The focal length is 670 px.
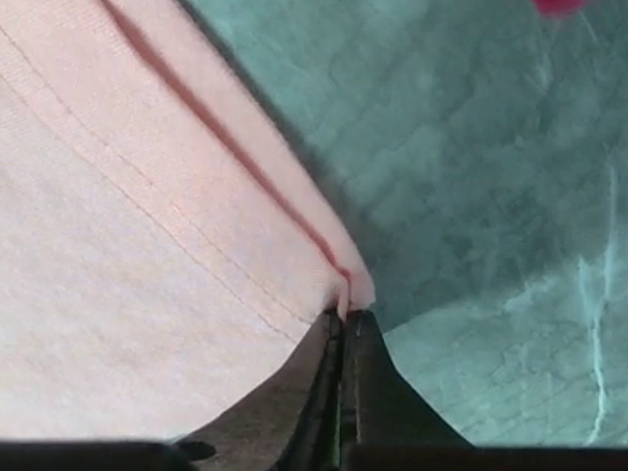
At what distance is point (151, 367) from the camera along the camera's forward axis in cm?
16.7

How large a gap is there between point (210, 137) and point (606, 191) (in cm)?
7.5

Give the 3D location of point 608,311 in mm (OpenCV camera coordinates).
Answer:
(64, 16, 140)

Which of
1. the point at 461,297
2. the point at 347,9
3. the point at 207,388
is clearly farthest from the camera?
the point at 207,388

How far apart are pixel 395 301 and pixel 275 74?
5.6 cm

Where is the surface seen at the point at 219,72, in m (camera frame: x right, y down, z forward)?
(-0.016, -0.028, 0.118)

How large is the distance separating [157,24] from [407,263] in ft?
0.215

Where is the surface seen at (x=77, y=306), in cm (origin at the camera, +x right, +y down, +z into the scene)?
(-5.4, 1.6, 15.7)

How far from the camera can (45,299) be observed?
157mm

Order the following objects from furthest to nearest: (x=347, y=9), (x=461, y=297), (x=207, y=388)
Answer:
1. (x=207, y=388)
2. (x=461, y=297)
3. (x=347, y=9)

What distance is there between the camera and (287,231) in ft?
0.448

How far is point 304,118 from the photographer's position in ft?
0.400

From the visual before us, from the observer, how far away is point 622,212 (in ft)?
0.409

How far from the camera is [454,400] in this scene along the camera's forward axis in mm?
162

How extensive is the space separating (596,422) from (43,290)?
13.6 cm

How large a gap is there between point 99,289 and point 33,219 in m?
0.021

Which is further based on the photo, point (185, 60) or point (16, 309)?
point (16, 309)

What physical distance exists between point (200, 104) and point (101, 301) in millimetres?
57

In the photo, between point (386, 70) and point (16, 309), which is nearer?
point (386, 70)

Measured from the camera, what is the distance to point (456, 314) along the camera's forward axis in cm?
14.5

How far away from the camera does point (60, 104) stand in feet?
0.413

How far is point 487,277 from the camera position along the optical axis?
0.453 ft

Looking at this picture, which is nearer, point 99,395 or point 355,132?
point 355,132
